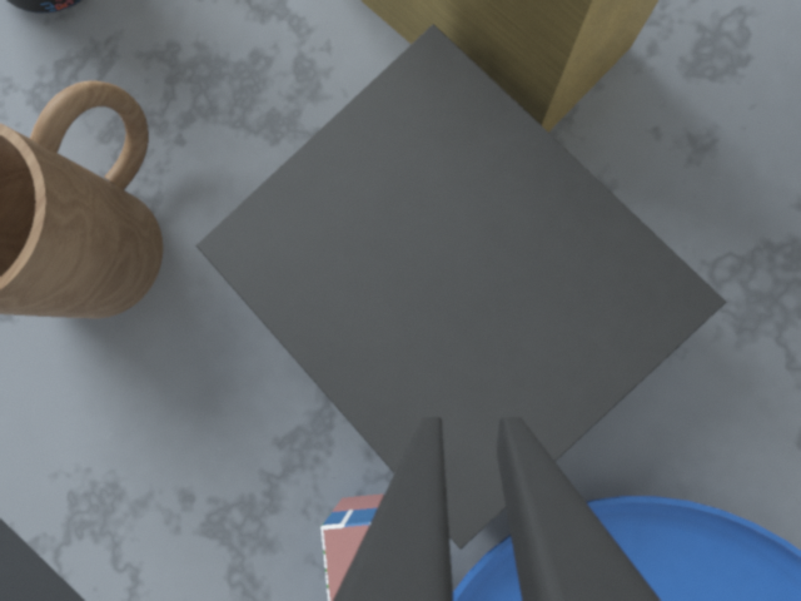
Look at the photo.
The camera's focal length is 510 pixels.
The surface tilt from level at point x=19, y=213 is 88°.
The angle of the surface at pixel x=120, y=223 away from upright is 2°.
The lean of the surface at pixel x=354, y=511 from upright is 0°.
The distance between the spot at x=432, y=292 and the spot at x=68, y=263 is 0.142 meters.
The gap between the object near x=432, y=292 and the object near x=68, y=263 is 0.041 meters.
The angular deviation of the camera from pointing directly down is 8°.
